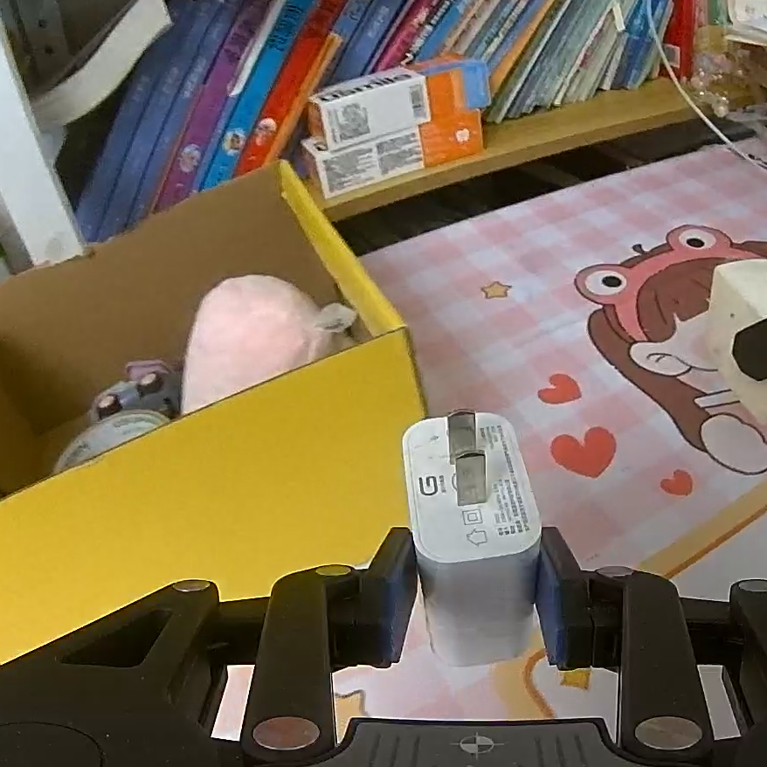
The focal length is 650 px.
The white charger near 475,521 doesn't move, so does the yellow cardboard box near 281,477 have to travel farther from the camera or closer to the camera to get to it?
closer
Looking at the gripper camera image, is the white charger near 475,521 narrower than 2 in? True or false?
true
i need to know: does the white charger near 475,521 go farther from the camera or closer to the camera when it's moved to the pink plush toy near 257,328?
farther
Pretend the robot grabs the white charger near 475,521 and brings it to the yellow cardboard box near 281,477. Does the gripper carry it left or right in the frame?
left
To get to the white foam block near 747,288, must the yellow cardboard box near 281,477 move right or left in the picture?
right
